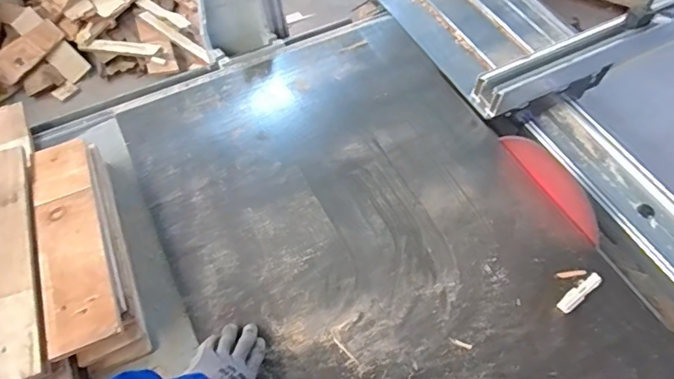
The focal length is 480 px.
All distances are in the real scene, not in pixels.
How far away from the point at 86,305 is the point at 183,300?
147mm

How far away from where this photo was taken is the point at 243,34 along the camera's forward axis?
3.786ft

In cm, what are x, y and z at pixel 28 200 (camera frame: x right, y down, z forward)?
(-47.0, 1.7, 73.2)

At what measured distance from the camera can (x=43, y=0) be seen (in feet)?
6.619

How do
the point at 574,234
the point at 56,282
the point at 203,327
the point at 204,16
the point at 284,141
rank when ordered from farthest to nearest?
the point at 204,16, the point at 284,141, the point at 574,234, the point at 203,327, the point at 56,282

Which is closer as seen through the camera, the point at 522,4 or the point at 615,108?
the point at 522,4

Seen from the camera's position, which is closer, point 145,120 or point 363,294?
point 363,294

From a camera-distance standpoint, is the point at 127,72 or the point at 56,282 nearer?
the point at 56,282

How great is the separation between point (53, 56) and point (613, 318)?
6.941 feet

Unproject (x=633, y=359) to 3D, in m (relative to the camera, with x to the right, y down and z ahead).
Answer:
(0.441, 0.252, 0.733)

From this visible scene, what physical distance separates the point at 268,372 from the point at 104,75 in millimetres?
1695

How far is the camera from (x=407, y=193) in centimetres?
87.9

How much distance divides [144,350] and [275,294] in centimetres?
20.6

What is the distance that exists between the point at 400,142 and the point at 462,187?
14.7 cm

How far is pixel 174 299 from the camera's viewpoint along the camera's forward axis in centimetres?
75.9

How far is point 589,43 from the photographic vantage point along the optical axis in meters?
0.995

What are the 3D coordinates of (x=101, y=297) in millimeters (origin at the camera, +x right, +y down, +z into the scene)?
(-318, 146, 653)

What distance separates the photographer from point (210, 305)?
2.499 ft

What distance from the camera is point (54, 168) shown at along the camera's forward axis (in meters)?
0.764

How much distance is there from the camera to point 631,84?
2.112 metres

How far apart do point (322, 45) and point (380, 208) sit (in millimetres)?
441

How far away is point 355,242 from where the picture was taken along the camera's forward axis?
81.6 centimetres

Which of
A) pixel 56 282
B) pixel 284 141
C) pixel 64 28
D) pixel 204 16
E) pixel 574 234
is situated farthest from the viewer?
pixel 64 28
